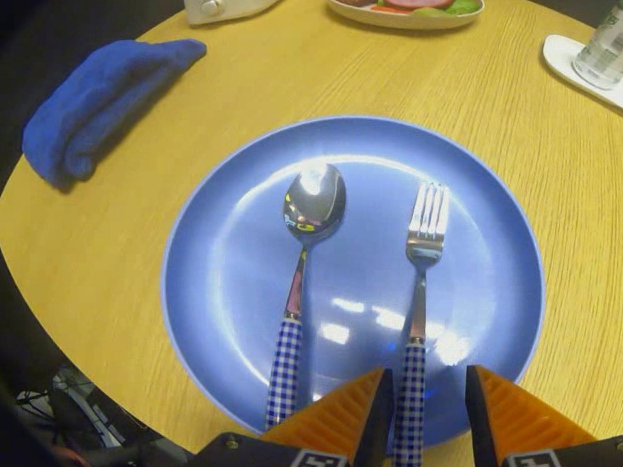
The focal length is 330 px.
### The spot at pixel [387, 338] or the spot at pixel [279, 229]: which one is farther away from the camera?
the spot at pixel [279, 229]

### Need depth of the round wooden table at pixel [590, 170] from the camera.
18.3 cm

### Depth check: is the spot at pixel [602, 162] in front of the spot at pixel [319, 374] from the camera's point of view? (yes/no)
no

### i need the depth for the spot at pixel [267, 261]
17.8 cm

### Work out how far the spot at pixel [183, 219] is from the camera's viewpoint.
16.7 cm

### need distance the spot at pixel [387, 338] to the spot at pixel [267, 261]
7.8 cm

